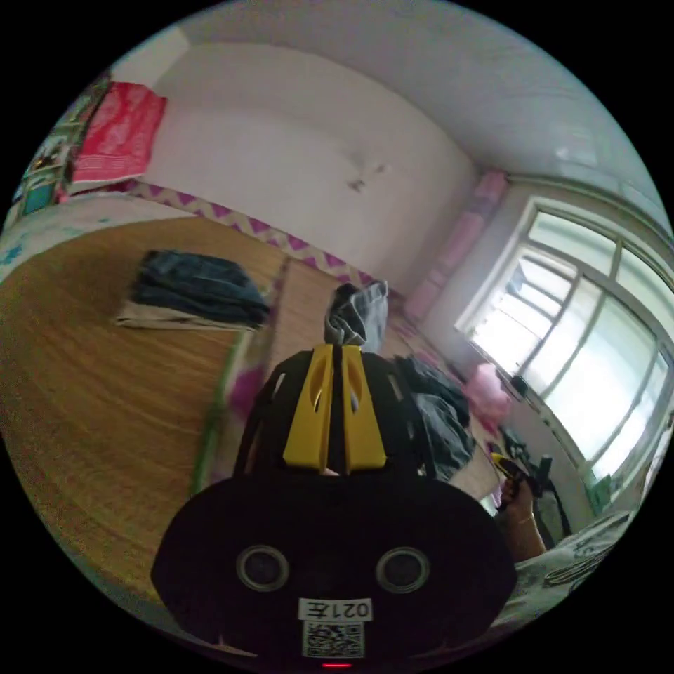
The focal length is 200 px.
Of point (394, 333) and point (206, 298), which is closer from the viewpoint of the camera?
point (206, 298)

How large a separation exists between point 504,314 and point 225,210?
3.113 m

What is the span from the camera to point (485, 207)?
5.401ft

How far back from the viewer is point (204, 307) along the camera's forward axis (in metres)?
0.477

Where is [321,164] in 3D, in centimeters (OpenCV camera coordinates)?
(-20.0, -179.2, 151.8)

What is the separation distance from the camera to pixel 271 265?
51.53 inches

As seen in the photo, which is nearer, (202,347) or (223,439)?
(223,439)

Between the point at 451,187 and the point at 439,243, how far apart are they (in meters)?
0.770

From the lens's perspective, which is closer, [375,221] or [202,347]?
[202,347]

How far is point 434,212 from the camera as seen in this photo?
1.973m

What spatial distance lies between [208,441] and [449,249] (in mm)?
2634

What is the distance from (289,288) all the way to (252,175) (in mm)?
1491

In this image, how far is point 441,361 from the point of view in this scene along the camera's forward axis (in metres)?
1.731

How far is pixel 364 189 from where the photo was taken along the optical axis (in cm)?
173.7

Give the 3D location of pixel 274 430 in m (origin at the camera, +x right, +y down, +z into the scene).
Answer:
(-0.026, 0.033, 0.069)

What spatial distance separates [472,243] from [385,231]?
106.1 centimetres

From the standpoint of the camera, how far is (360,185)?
171.0 cm

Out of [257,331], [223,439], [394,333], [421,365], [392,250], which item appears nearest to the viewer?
[223,439]

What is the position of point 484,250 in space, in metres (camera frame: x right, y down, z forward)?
(1.602, -1.033, 1.736)

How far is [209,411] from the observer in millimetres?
328

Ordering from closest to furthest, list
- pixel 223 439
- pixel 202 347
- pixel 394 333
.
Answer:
pixel 223 439
pixel 202 347
pixel 394 333

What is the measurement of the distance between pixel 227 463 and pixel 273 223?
2.146 m

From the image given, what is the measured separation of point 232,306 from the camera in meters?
0.533
